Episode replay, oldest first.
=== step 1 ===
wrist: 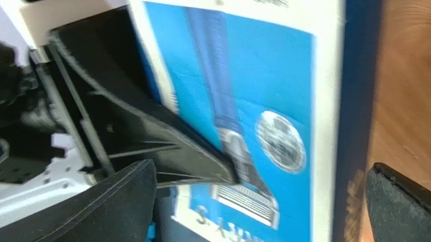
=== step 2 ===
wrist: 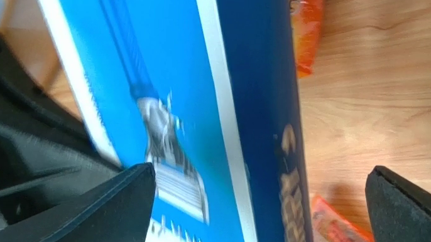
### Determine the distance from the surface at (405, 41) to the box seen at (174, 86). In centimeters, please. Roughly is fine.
20 centimeters

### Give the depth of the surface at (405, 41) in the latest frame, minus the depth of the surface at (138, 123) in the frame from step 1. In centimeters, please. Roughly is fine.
5 centimeters

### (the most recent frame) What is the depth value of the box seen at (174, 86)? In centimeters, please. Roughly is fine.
15 centimeters

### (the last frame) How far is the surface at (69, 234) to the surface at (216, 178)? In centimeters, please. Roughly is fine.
7 centimeters

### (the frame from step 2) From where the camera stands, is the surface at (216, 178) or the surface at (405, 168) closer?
the surface at (216, 178)

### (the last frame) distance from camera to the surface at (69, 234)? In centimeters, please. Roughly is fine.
9 centimeters

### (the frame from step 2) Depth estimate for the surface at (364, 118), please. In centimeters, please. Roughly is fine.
30 centimeters

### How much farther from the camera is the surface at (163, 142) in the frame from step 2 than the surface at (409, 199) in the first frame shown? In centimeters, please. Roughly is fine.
7 centimeters

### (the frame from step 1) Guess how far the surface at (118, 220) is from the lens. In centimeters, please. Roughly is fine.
12 centimeters

